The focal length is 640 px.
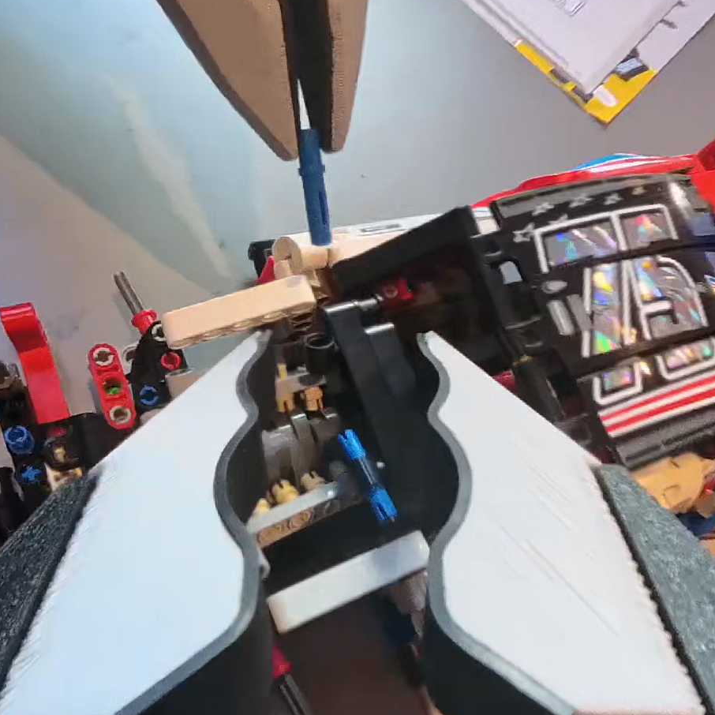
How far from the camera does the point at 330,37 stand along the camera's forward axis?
0.125m

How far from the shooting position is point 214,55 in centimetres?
12.2

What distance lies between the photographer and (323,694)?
0.169 meters

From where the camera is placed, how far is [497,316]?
150mm

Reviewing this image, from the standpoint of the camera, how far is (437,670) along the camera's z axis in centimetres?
7.2

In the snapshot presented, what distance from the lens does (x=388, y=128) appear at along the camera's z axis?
257 millimetres

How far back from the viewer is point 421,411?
0.473ft

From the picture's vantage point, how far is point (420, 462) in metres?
0.141

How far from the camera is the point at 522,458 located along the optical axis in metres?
0.097
